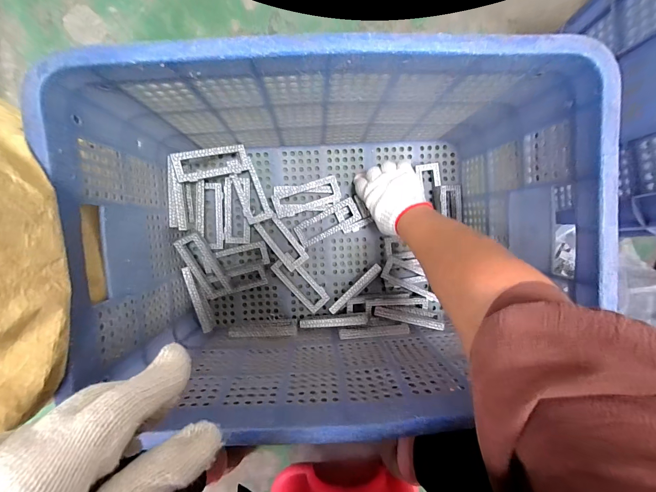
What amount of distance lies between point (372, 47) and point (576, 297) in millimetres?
317

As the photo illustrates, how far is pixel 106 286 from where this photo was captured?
335 millimetres

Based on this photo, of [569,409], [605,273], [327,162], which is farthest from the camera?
[327,162]

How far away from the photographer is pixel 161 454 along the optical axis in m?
0.163

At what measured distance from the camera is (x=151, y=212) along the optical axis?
0.426 m

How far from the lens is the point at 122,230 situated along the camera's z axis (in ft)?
1.182

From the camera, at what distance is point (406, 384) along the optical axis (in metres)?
0.351

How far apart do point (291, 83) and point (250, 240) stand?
0.283 metres

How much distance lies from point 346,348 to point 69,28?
690 millimetres

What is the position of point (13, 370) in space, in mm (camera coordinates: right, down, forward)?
(-219, 87, 214)

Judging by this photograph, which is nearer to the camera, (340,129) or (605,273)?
(605,273)

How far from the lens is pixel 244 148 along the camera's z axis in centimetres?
52.0

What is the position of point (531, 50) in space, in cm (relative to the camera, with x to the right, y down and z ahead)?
(17.8, -17.0, 26.9)

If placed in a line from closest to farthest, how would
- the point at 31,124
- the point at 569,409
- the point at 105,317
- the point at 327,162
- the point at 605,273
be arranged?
the point at 569,409 → the point at 31,124 → the point at 605,273 → the point at 105,317 → the point at 327,162

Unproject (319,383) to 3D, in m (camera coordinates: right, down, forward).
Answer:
(-0.011, 0.162, 0.362)

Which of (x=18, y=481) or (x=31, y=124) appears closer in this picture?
(x=18, y=481)

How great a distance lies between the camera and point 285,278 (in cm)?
54.0

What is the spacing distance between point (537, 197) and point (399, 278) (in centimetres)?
24.3

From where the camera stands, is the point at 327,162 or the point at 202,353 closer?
the point at 202,353

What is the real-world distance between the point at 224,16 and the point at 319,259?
43.9 cm

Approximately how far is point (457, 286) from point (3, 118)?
436 millimetres

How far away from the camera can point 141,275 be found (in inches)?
15.64

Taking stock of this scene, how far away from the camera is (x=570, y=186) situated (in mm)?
319
